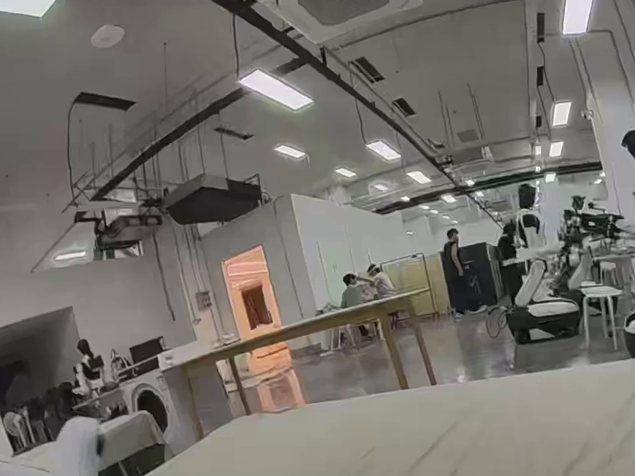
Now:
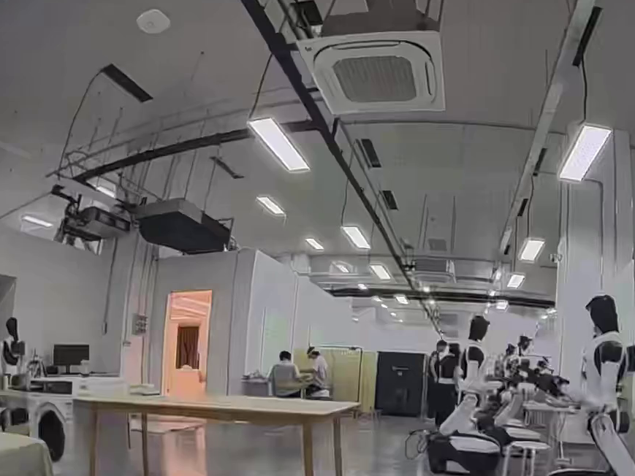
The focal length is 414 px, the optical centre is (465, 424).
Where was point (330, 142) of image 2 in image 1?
[325, 71]
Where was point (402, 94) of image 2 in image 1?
[376, 2]
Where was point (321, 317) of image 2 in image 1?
[374, 237]
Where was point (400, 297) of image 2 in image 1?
[446, 197]
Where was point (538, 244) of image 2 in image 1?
[566, 107]
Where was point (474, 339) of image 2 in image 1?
[525, 207]
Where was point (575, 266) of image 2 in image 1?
[608, 117]
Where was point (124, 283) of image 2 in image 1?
[175, 270]
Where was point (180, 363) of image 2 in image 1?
[254, 323]
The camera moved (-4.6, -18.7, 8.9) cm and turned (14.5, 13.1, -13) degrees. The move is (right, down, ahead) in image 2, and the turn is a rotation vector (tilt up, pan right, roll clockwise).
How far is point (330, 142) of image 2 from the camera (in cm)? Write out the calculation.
Same point in image 1: (325, 71)
Lens distortion: too large to triangulate
Estimated depth ~ 388.8 cm
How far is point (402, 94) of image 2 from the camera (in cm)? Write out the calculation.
Same point in image 1: (376, 2)
Lens distortion: too large to triangulate
Estimated depth ~ 264.2 cm
